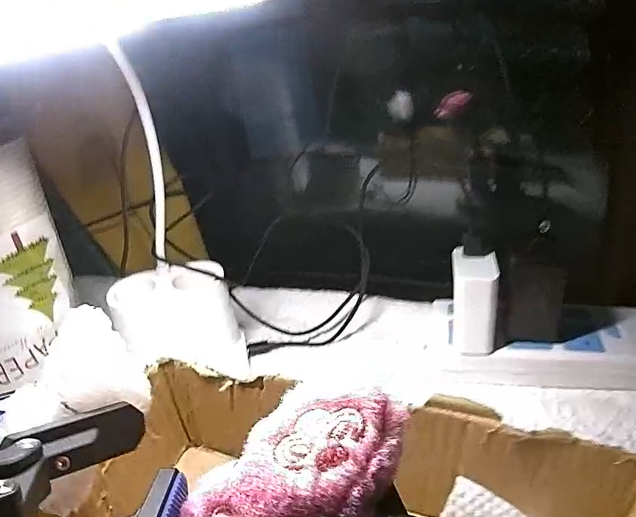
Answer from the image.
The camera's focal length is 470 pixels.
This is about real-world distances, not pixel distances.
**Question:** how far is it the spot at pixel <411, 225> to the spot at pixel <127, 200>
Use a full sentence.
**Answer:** The Euclidean distance from the spot at pixel <411, 225> to the spot at pixel <127, 200> measures 27.1 centimetres.

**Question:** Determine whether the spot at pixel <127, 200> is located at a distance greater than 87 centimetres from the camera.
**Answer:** no

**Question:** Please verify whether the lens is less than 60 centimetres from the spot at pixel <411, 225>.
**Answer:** yes

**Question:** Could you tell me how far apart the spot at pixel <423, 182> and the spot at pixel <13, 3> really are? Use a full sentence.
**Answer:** The actual distance between the spot at pixel <423, 182> and the spot at pixel <13, 3> is close to 33.1 centimetres.

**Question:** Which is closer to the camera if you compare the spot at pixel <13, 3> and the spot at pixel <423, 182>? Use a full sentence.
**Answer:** Comparing the spot at pixel <13, 3> and the spot at pixel <423, 182>, the smaller distance from the camera belongs to the spot at pixel <13, 3>.

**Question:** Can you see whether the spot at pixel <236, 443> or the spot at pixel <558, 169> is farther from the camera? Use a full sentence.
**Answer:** Of the spot at pixel <236, 443> and the spot at pixel <558, 169>, the one farther from the camera is the spot at pixel <558, 169>.

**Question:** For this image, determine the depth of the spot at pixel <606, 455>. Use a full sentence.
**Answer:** Along the camera's viewing axis, the spot at pixel <606, 455> is 15.8 centimetres out.

